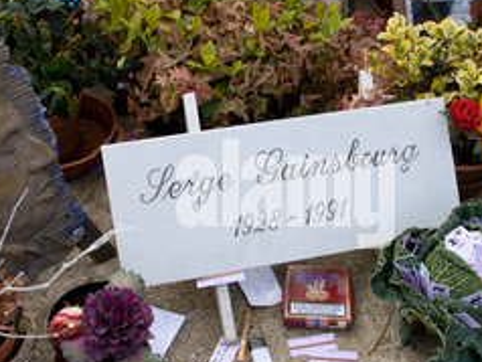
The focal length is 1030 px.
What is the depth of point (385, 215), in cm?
140.5
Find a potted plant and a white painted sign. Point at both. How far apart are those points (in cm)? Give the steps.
Potted plant: at (225, 35), depth ≈ 142.5 cm
White painted sign: at (280, 189), depth ≈ 135.5 cm
Offset in the image plane ≈ 22.9 cm
Depth offset = 142.5 − 135.5 = 7.0 cm
Total distance = √(offset in the image plane² + depth offset²) = √(22.9² + 7.0²) = 23.9 cm
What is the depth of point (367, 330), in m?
1.416
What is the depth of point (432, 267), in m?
1.310
